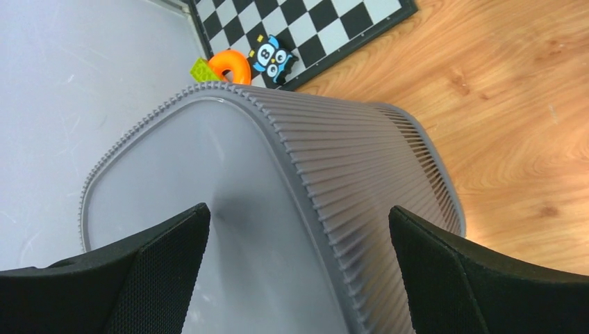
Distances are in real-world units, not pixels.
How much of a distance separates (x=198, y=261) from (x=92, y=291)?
2.68 inches

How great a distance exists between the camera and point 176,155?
0.535ft

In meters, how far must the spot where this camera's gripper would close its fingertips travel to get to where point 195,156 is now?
0.060

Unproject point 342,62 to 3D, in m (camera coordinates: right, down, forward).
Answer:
(0.060, -0.150, 0.421)

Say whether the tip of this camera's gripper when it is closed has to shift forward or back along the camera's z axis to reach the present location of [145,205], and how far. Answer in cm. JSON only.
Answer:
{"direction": "forward", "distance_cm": 3.1}

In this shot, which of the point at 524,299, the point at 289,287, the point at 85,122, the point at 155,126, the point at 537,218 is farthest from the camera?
the point at 85,122

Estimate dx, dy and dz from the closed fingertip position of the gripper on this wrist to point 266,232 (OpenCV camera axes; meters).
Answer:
(-0.014, 0.010, -0.013)

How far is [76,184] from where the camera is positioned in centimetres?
33.9

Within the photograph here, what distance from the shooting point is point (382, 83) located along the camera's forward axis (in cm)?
39.6

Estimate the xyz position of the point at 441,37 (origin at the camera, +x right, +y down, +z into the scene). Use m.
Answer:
(0.170, -0.158, 0.357)

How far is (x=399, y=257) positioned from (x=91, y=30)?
0.511m

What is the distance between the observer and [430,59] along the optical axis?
1.198 feet

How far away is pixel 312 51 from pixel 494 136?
25.3cm

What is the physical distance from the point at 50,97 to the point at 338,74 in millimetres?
362

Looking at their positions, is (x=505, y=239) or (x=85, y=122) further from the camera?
(x=85, y=122)

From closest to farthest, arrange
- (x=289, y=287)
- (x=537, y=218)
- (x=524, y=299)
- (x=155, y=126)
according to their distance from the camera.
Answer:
(x=524, y=299)
(x=289, y=287)
(x=155, y=126)
(x=537, y=218)

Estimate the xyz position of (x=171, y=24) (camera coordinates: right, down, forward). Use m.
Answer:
(-0.245, -0.278, 0.567)

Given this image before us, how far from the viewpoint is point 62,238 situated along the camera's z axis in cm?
31.0

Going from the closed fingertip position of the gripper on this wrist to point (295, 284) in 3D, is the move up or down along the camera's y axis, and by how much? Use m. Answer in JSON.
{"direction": "down", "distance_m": 0.031}

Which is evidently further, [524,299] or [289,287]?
[289,287]

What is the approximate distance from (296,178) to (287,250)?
0.104 ft

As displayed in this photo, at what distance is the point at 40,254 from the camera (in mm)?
292

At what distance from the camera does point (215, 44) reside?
50.6 cm

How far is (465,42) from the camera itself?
0.345 meters

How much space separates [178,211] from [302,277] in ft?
0.265

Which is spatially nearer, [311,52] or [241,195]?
[241,195]

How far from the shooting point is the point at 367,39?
15.10 inches
